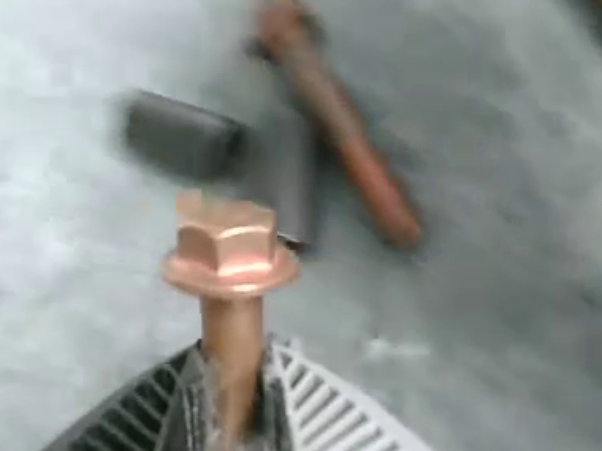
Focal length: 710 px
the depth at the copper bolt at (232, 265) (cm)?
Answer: 10.5cm
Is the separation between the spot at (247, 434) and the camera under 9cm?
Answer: nope
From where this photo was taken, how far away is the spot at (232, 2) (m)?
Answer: 0.227m
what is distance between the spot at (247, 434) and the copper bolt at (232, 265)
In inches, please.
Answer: 1.2in
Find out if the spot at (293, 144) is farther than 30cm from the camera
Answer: nope
